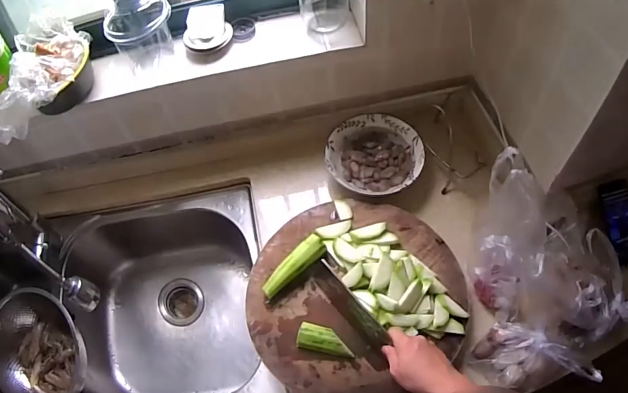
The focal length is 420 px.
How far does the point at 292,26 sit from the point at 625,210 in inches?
28.59

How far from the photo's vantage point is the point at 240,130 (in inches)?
31.34

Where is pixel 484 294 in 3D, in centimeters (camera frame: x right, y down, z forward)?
(26.4, 16.6, 61.9)

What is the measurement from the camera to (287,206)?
63.88 inches

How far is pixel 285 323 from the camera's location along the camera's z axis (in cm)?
61.9

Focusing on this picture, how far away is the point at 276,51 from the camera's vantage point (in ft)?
2.225

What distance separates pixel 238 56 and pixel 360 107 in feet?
0.840

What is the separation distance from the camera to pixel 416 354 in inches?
19.11

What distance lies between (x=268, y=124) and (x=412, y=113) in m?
0.280

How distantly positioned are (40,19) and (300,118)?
549mm

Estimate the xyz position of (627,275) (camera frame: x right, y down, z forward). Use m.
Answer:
(0.568, 0.181, 0.612)

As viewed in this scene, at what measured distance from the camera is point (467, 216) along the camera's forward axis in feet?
2.290

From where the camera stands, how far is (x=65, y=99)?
62.2 centimetres

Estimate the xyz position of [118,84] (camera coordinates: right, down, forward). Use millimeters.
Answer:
(-359, -184, 679)

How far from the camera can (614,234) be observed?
0.620 m

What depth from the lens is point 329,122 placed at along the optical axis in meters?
0.796
